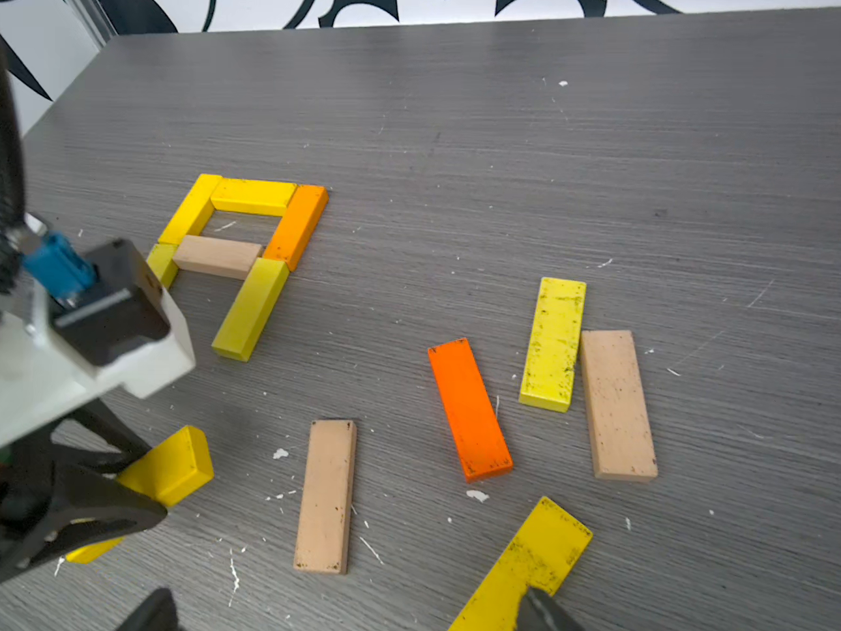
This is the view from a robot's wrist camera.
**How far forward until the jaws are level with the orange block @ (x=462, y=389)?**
The forward distance from the fingertips along the tool axis to the orange block @ (x=462, y=389) is 0.183m.

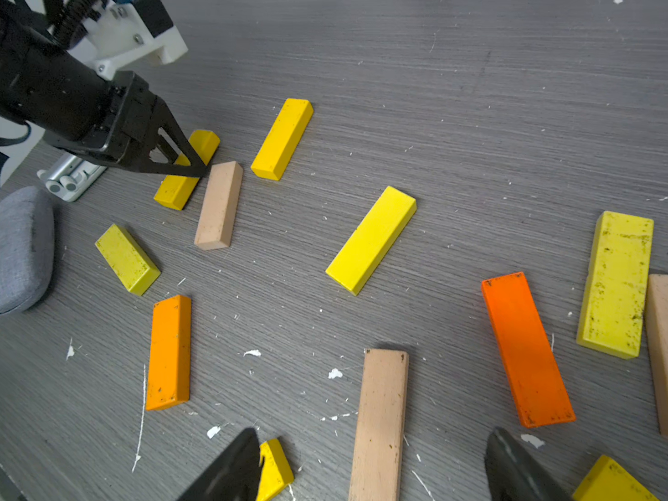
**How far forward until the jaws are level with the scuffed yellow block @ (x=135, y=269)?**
The forward distance from the fingertips along the tool axis to the scuffed yellow block @ (x=135, y=269) is 0.211m.

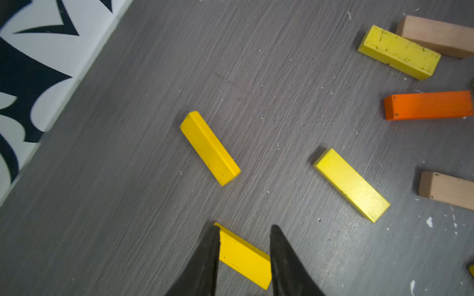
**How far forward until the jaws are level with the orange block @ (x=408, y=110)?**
The forward distance from the fingertips along the tool axis to the orange block @ (x=408, y=110) is 0.133m.

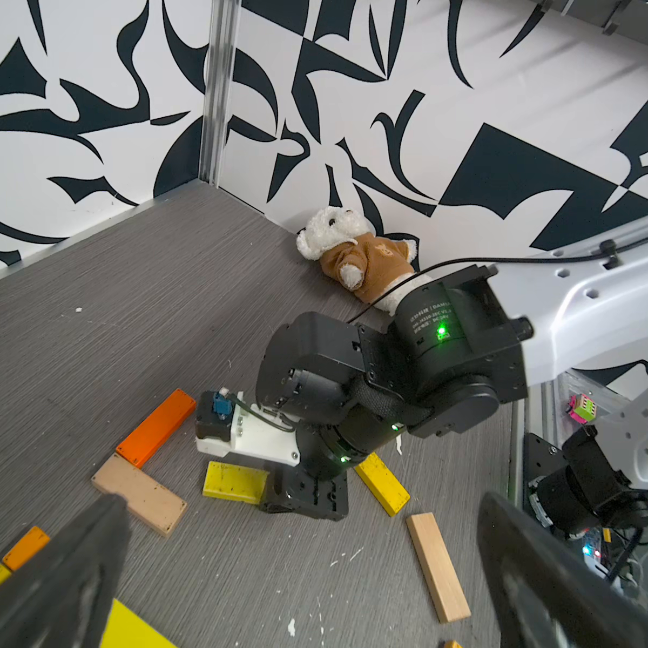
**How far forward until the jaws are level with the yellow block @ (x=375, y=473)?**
The forward distance from the fingertips along the tool axis to the yellow block @ (x=375, y=473) is 0.241m.

